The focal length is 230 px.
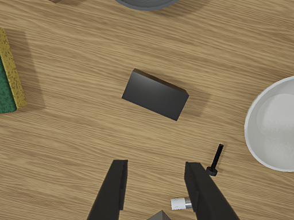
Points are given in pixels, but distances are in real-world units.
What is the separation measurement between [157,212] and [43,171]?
6.67 inches

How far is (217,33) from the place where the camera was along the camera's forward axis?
264 mm

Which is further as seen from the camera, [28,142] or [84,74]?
[28,142]

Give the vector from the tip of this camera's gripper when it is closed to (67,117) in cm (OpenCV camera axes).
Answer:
(-10.7, -2.8, 14.7)

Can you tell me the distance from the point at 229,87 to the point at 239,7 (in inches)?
3.54

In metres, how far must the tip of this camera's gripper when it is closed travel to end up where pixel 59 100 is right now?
0.190

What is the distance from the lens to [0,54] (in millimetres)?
256

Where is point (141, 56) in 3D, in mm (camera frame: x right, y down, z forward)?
(-7, -63, 274)

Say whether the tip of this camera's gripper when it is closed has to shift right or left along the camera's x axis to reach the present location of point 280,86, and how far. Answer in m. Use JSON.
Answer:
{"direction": "right", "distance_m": 0.146}

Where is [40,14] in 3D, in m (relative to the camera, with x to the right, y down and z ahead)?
(-0.121, -0.109, 0.264)

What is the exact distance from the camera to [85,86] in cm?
28.5

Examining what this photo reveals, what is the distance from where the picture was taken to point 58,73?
282 mm

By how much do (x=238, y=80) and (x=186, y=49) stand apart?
0.073 m

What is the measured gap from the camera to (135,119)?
0.295 metres

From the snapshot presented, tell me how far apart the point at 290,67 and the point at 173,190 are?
21.4 centimetres

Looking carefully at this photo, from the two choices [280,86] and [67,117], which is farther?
[67,117]

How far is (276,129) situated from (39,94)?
11.76 inches

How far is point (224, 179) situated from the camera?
1.032 feet

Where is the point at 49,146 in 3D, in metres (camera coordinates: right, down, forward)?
(-0.130, 0.049, 0.309)

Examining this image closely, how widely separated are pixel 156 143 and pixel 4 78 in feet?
0.633

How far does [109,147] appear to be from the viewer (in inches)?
12.07

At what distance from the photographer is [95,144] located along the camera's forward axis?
0.306 m

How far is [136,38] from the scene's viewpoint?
26.8 centimetres
